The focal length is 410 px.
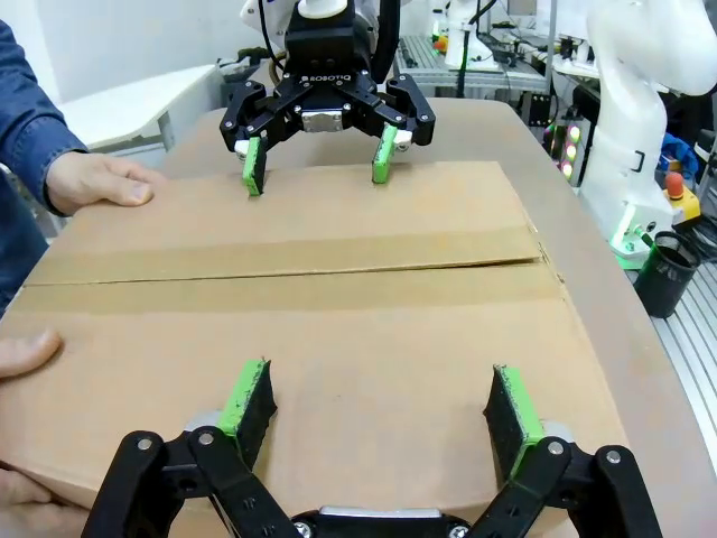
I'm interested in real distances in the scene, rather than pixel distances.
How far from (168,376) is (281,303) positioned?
6.2cm

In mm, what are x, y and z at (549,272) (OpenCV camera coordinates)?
(98, -1, 194)

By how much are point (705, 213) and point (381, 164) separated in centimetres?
75.7

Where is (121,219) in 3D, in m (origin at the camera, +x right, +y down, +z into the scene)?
(-0.173, -0.041, 0.259)

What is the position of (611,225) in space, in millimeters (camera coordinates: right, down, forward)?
(395, -77, 549)

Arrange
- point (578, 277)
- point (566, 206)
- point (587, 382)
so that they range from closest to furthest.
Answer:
point (587, 382) < point (578, 277) < point (566, 206)

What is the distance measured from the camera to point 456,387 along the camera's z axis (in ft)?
0.49

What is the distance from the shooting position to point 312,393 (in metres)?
0.15

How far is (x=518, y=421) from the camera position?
4.24 inches

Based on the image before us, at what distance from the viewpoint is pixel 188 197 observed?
0.895 feet

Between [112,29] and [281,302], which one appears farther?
[112,29]

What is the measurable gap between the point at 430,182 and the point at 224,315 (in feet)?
0.54

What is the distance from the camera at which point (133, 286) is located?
202 mm

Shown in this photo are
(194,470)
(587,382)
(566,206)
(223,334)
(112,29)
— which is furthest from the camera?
(112,29)

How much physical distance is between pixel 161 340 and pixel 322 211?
123 mm

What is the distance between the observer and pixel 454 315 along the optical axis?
0.581 feet

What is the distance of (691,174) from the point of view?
4.551 feet

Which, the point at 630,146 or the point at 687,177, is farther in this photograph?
the point at 687,177

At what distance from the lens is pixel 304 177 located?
0.28 meters

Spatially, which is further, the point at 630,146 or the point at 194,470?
the point at 630,146

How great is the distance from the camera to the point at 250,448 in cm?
11.6

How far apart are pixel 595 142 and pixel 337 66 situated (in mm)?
452

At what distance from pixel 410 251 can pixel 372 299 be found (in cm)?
4.0
